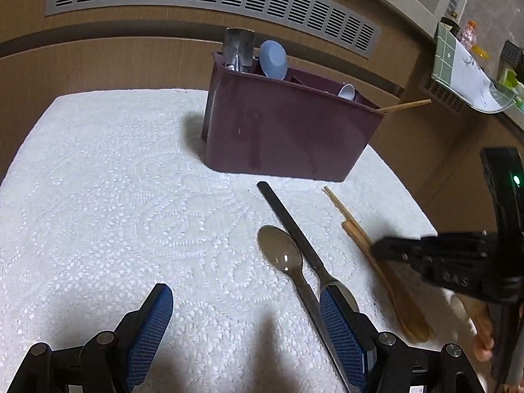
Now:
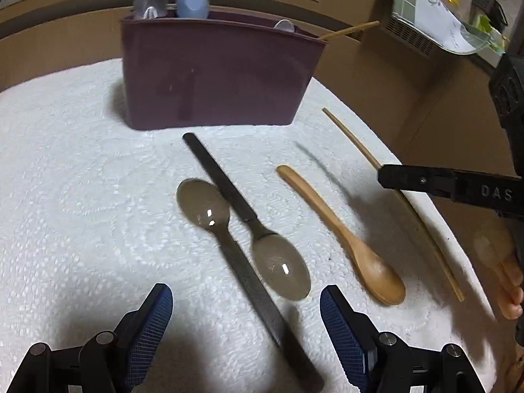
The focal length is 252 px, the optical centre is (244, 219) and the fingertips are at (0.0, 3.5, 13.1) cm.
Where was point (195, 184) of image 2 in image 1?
[272, 231]
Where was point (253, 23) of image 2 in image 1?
[326, 90]
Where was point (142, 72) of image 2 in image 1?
[227, 119]
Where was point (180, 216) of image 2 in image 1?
[261, 258]
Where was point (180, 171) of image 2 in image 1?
[258, 217]
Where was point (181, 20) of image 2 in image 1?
[270, 79]
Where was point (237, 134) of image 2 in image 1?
[301, 187]
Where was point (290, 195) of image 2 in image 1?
[346, 248]
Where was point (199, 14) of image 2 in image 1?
[280, 71]
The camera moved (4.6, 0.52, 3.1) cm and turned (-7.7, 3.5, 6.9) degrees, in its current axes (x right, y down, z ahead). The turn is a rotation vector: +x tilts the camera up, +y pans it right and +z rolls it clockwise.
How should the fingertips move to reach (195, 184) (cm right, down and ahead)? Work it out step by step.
In image 1: (272, 231)
Lens distortion: small
Without the rotation = (272, 231) rotated by (7.7, -3.5, -6.9) degrees = (256, 195)
Shift in x = 256 - 195 = 61 px
Pixels from centre = 256 - 244 = 12 px
Depth = (focal length · move right - pixels from centre · move ahead) / shift = (252 · 4.6 - 12 · 3.1) / 61 = (1159.2 - 37.2) / 61 = 1122 / 61 = 18.4 cm
Right of the camera = (x - centre x) · depth / focal length = (195 - 244) · 18.4 / 252 = -3.6 cm
Down from the camera = (y - centre y) · depth / focal length = (184 - 219) · 18.4 / 252 = -2.6 cm
Offset = (right, down, depth) - fingertips = (-3.6, -2.6, 18.4) - (0.0, 3.5, 13.1) = (-3.6, -6.1, 5.3) cm
If I closed now, would that point be between the fingertips? no
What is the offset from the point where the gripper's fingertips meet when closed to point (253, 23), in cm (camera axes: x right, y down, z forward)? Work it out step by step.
In image 1: (326, 90)
Lens distortion: too large to triangulate
Estimated depth ≈ 21.1 cm
Right of the camera ≈ 0.9 cm
Down from the camera ≈ -21.1 cm
Offset = (right, down, depth) - fingertips = (0.9, -21.1, 21.1) - (0.0, 3.5, 13.1) = (0.9, -24.6, 8.0) cm
If I closed now, would that point be between the fingertips? no
